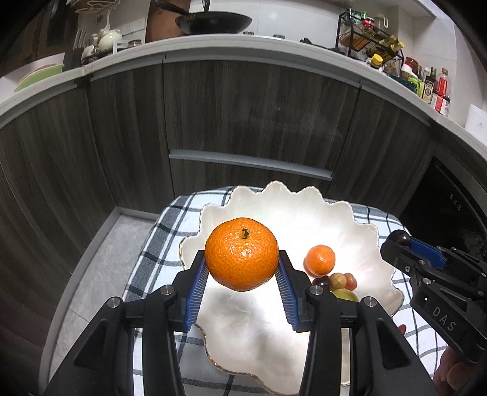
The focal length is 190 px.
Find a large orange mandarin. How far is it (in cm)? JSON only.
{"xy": [240, 249], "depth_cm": 9.7}
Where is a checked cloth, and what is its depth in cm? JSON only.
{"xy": [158, 264], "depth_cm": 23.3}
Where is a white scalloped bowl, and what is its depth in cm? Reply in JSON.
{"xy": [249, 336], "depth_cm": 17.1}
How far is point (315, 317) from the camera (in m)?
0.06
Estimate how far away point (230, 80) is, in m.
0.43
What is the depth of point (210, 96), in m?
0.47
